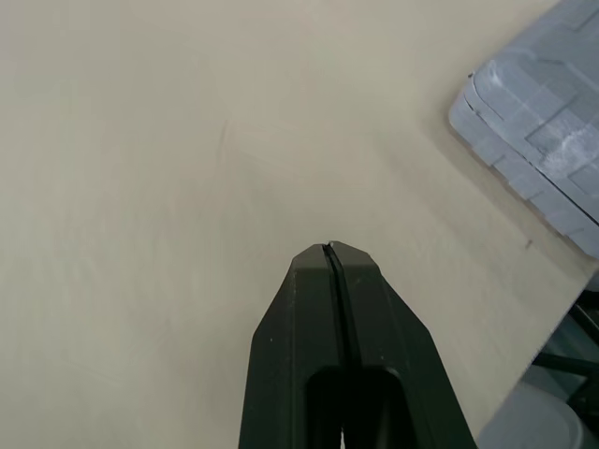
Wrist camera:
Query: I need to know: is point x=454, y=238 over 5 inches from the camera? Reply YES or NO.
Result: YES
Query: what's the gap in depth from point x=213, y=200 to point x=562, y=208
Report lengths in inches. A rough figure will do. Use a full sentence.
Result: Depth-wise, point x=562, y=208 exceeds point x=213, y=200 by 1 inch.
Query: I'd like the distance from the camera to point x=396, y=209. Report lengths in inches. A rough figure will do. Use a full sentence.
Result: The estimated depth of point x=396, y=209 from the camera is 7 inches.
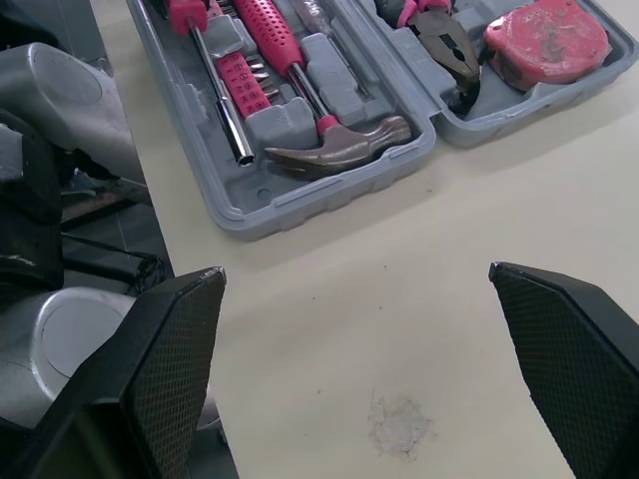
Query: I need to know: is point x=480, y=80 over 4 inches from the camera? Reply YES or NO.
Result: YES
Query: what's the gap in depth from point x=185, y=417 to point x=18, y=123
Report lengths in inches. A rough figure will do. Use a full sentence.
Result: Depth-wise, point x=18, y=123 exceeds point x=185, y=417 by 8 inches.
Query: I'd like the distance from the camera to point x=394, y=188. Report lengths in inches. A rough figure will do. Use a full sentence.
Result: The estimated depth of point x=394, y=188 from the camera is 8 inches.
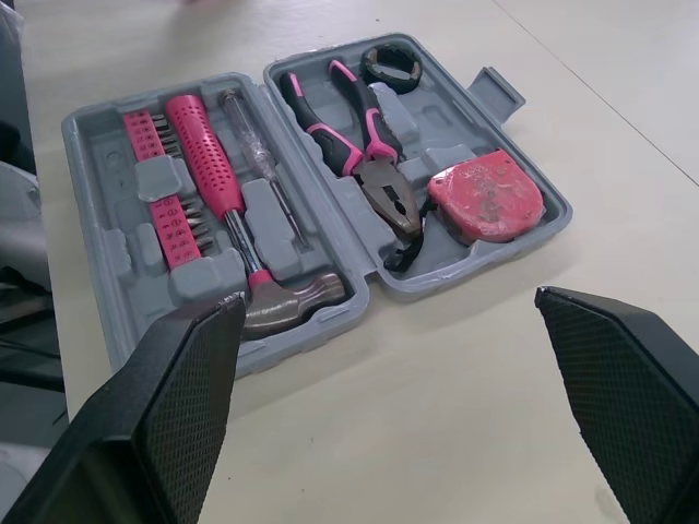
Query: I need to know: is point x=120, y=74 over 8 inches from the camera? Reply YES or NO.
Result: YES
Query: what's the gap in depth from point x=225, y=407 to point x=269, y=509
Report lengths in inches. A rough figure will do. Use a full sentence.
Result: Depth-wise, point x=269, y=509 exceeds point x=225, y=407 by 4 inches.
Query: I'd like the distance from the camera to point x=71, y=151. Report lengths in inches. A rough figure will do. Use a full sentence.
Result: The estimated depth of point x=71, y=151 from the camera is 10 inches.
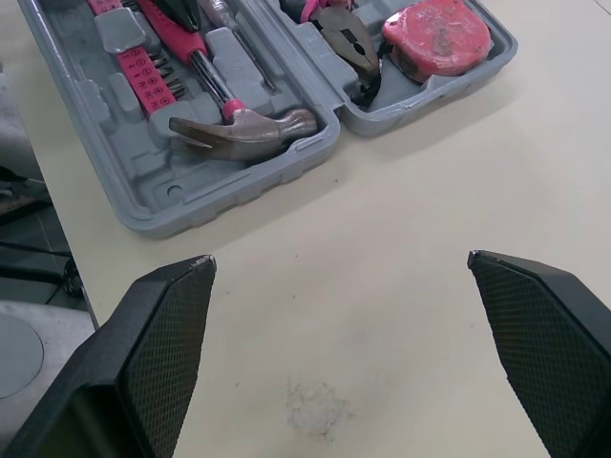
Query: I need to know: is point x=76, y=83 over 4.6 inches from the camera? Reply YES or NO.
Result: YES
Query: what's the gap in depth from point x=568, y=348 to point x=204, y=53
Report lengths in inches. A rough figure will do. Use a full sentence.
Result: Depth-wise, point x=204, y=53 exceeds point x=568, y=348 by 6 inches.
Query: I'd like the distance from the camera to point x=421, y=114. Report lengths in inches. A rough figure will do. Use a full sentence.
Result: The estimated depth of point x=421, y=114 from the camera is 9 inches.
